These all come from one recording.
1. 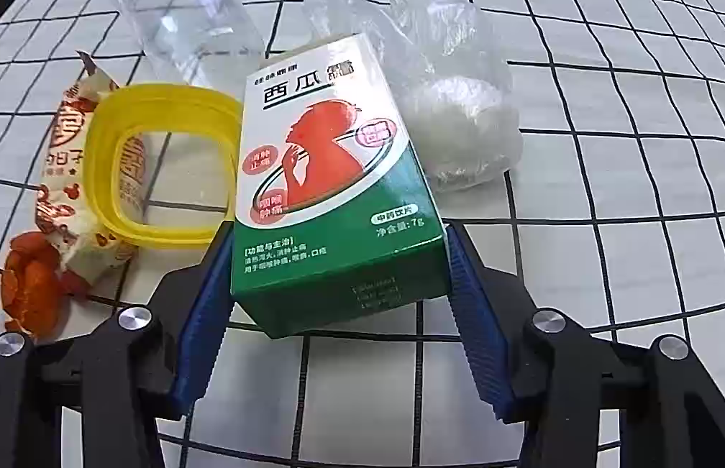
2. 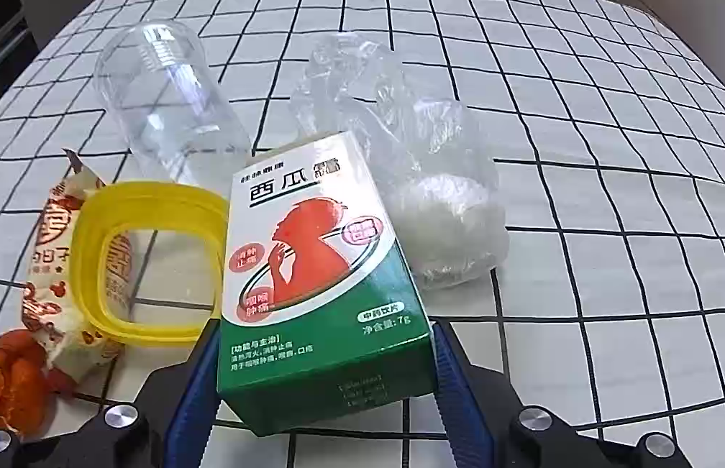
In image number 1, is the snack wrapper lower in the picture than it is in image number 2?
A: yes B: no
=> B
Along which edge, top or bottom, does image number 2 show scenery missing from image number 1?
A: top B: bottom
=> A
